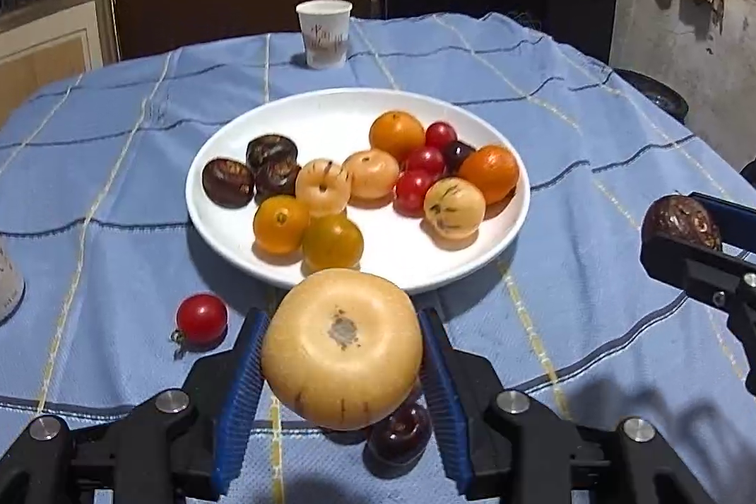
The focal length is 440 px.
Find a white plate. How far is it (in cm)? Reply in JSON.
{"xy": [326, 119], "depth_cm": 40.8}
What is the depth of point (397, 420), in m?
0.182
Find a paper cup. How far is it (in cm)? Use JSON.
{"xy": [324, 34], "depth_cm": 52.1}
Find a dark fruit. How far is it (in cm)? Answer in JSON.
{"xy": [683, 221], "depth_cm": 12.8}
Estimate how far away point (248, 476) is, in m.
0.182
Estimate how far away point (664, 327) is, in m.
0.229
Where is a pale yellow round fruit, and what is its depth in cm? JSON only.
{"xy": [342, 348], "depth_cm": 10.0}
